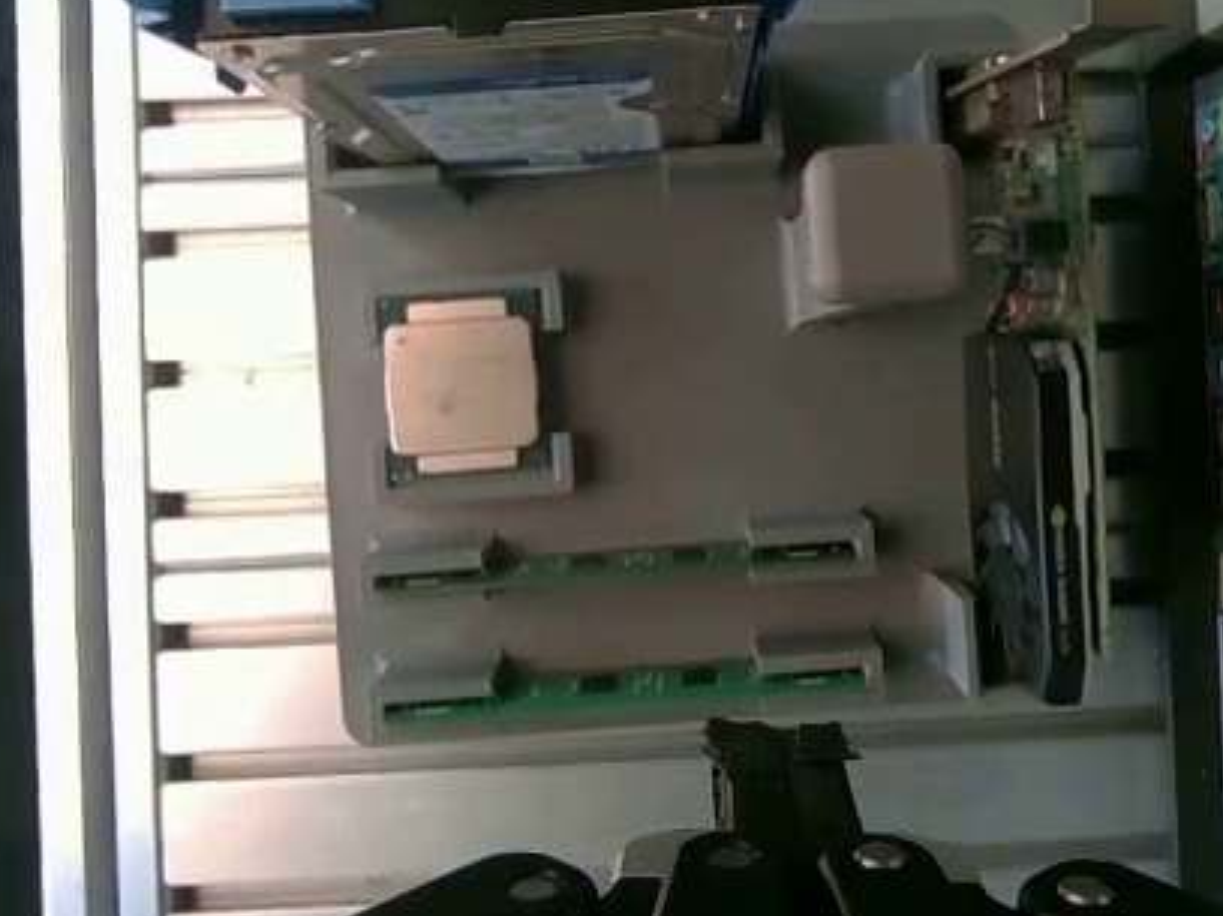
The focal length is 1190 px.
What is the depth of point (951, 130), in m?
0.33
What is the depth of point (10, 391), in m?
1.19
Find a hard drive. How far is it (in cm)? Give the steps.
Position in the image: (464, 40)
Edges: (184, 44), (772, 22)
Apparent size = sqrt((772 - 184)^2 + (44 - 22)^2) = 588 px
Actual size: about 10.6 cm
Distance from the camera = focal length * actual size / apparent size = 1190 * 10.6 / 588 = 21.5 cm
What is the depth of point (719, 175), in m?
0.34
